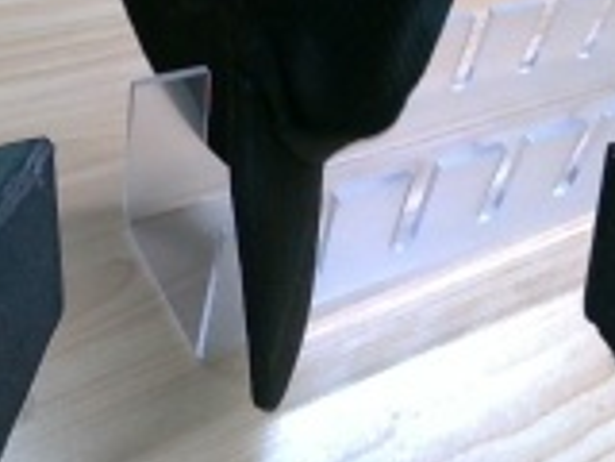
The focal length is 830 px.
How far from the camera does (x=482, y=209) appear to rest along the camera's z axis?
0.992 feet

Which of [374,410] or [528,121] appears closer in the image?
[374,410]

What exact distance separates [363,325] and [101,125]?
0.135 metres

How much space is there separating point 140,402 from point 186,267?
5.5 centimetres

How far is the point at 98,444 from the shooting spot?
25.1 centimetres

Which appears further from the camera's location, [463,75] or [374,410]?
[463,75]

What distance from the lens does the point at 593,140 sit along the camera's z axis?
0.313 metres

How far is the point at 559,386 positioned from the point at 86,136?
20.2 cm

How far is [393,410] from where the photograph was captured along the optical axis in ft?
0.924

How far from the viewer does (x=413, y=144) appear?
1.219 ft

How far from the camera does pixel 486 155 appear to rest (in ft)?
0.901

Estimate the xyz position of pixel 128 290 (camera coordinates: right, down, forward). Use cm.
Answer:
(-6.3, 2.0, 28.7)

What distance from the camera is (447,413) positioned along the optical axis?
28.5 cm

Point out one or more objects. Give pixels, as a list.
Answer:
- clear slotted acrylic rack (555, 140)

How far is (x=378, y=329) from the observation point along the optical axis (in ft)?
0.987

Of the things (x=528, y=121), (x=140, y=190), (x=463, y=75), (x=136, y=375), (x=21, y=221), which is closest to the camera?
(x=21, y=221)

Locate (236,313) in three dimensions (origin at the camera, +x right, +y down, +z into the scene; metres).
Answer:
(-0.023, 0.026, 0.267)

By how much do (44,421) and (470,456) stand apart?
0.135 meters
